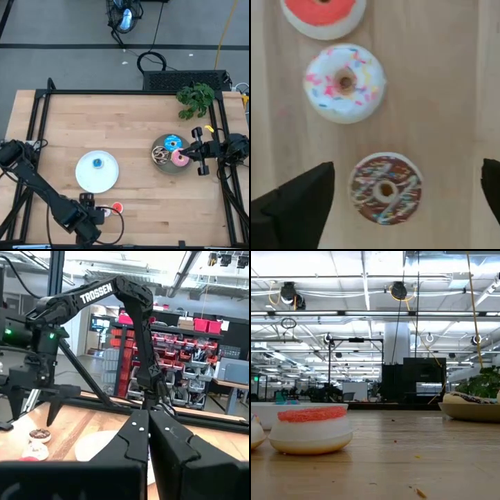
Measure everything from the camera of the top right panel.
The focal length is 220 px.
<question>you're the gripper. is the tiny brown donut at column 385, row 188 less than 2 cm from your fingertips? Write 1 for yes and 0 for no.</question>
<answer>0</answer>
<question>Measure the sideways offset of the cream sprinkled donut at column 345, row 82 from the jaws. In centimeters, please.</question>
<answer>Left: 3.5 cm</answer>
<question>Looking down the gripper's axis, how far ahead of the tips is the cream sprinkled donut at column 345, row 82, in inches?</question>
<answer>1.8 in</answer>
